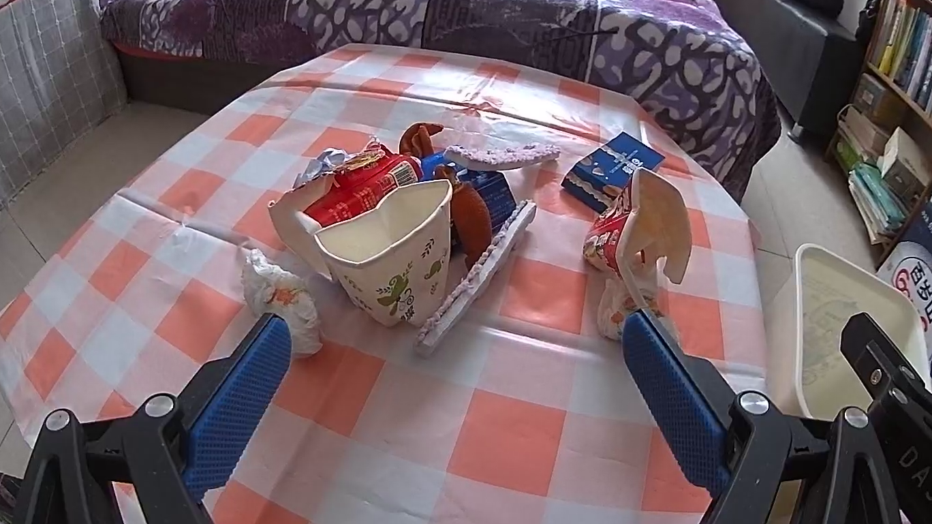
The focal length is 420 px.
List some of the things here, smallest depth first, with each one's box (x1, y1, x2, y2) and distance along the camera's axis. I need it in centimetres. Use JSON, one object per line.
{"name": "crumpled white tissue", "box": [241, 249, 322, 357], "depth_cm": 24.5}
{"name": "crumpled white tissue", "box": [597, 258, 679, 341], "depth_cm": 25.1}
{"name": "red snack wrapper", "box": [584, 183, 639, 276], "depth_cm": 26.6}
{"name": "red snack wrapper", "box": [305, 141, 421, 227], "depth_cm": 27.2}
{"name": "blue cardboard box", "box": [562, 133, 664, 213], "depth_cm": 35.2}

